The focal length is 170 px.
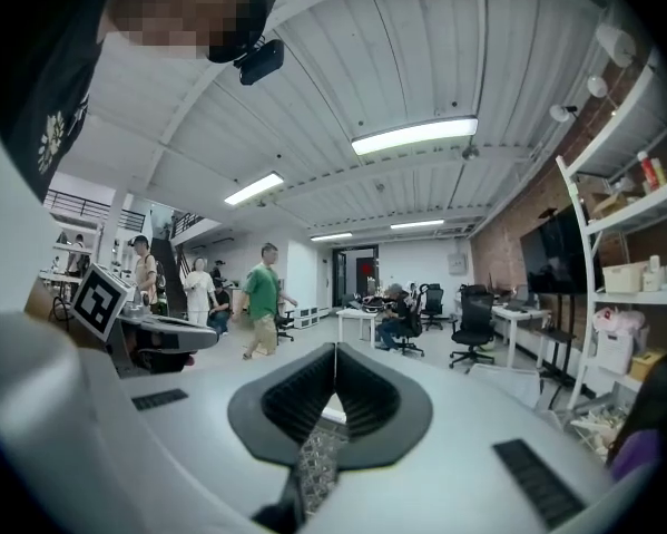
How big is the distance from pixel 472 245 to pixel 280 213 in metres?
5.322

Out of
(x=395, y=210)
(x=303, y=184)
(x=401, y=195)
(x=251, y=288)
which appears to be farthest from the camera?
(x=395, y=210)

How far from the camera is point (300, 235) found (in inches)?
185.11

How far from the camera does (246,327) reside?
402.5 cm

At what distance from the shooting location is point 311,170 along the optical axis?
2.345 m

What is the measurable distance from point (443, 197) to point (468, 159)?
5.825 ft

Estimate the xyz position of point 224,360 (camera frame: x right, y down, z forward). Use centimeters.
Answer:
(-165.5, 143.0, 212.6)

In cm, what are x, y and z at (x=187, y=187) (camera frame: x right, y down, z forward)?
(-276.8, -147.3, 241.8)

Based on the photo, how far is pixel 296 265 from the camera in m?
4.498

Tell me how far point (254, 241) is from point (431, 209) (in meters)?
4.818

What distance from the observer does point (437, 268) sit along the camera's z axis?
4492 millimetres

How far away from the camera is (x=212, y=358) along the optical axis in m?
2.119

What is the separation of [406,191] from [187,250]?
23.828 feet

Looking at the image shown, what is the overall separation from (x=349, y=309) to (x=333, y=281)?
120.12 inches

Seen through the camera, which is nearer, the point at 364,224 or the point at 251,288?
the point at 251,288

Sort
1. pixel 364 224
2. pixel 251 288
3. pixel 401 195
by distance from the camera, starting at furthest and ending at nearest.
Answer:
1. pixel 364 224
2. pixel 401 195
3. pixel 251 288

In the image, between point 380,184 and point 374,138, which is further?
point 380,184

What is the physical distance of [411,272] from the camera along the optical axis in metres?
4.777

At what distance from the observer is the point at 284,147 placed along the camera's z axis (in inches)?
73.28

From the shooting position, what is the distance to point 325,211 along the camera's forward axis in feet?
12.556

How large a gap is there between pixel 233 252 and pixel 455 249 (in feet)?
22.548

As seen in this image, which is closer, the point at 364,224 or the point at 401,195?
the point at 401,195

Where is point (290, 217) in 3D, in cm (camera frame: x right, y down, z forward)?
(-109.4, -122.8, 406.2)
